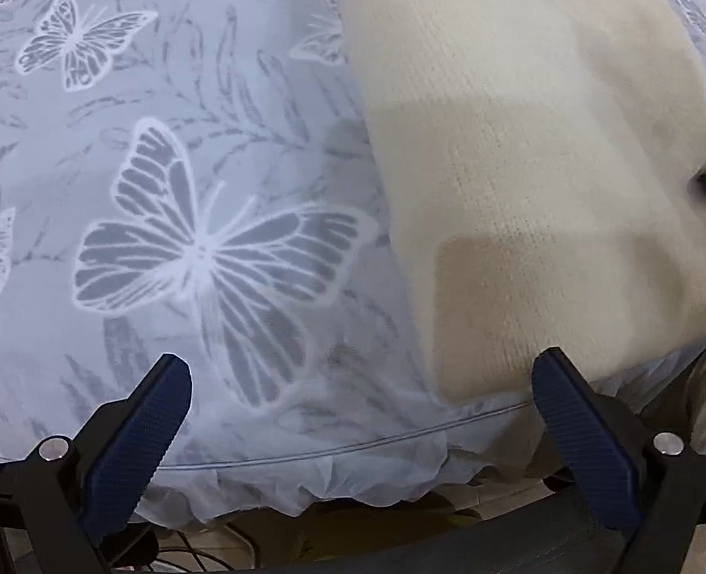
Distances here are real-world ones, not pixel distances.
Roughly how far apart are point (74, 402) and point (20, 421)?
43mm

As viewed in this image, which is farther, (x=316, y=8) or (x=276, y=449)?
(x=316, y=8)

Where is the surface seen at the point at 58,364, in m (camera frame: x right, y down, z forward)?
(-0.153, 0.045, 0.192)

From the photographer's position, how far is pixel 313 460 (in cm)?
20.9

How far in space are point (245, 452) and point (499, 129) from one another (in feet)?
0.604

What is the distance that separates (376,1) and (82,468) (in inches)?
8.30

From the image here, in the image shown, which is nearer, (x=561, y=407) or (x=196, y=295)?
(x=561, y=407)

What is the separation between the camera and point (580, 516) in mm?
196

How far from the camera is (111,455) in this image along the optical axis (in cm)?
7.3

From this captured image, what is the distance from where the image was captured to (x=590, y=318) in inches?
5.58

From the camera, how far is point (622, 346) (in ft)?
0.478

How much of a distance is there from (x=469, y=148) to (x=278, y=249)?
10.5 centimetres

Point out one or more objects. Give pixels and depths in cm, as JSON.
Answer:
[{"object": "cream knit garment", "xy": [539, 162], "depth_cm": 15.3}, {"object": "blue bedsheet", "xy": [143, 47], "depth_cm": 23.2}]

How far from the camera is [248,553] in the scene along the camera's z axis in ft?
1.817

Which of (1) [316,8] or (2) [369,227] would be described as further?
(1) [316,8]

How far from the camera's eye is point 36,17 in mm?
235

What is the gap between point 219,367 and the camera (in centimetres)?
20.0

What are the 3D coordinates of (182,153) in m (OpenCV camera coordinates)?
(-0.093, -0.070, 0.220)
